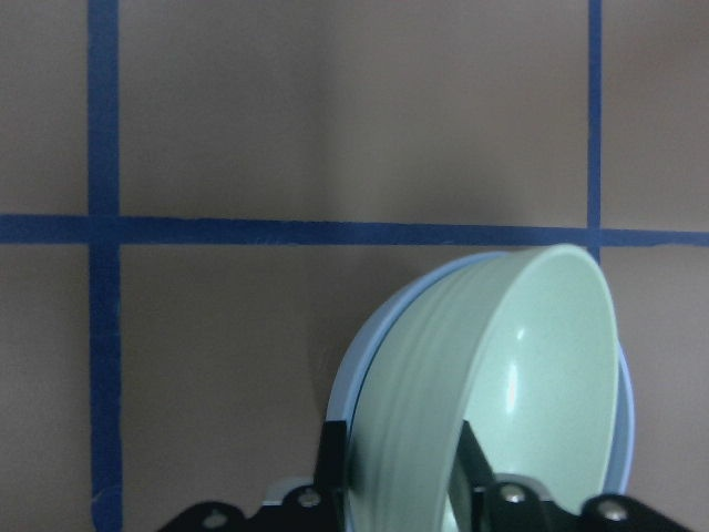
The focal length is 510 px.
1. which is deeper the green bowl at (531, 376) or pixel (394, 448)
The green bowl at (531, 376)
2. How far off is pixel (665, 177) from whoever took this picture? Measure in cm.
30.7 centimeters
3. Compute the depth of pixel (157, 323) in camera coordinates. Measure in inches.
7.5 inches
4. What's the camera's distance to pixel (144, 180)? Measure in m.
0.187 meters
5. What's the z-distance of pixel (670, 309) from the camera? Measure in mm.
312 millimeters
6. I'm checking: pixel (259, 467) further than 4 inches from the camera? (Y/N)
Y
